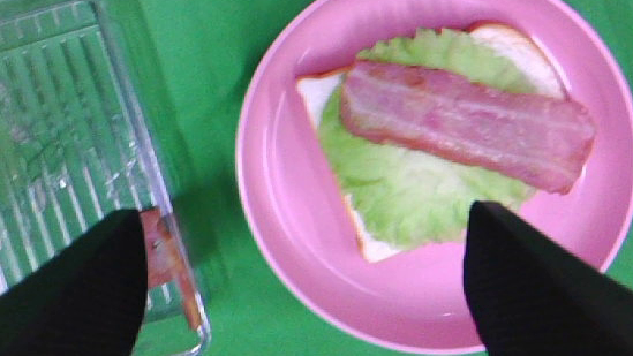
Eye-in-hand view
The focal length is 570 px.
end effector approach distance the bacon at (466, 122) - 166 millimeters
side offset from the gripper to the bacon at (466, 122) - 87 millimeters right
